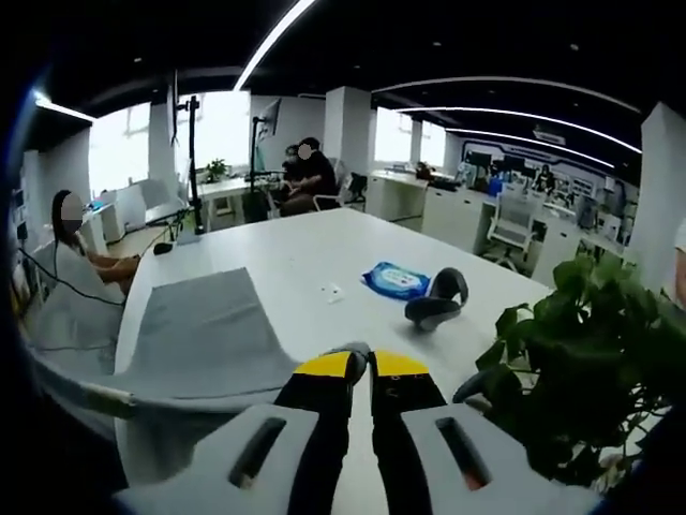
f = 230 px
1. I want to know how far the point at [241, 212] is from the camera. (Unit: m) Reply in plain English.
Close to 3.21 m.
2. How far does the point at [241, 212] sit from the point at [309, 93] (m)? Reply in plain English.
About 3.26 m.
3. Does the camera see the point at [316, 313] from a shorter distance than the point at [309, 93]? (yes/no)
Yes
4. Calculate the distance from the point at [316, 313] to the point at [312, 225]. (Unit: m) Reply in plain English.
Around 0.64 m.
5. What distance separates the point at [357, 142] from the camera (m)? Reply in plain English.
About 4.41 m from the camera.
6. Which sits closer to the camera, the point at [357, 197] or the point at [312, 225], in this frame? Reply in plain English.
I'd say the point at [312, 225].
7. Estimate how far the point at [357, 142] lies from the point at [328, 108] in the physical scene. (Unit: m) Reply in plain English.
1.03 m or so.
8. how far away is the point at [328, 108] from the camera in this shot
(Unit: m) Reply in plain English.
Its depth is about 4.24 m.
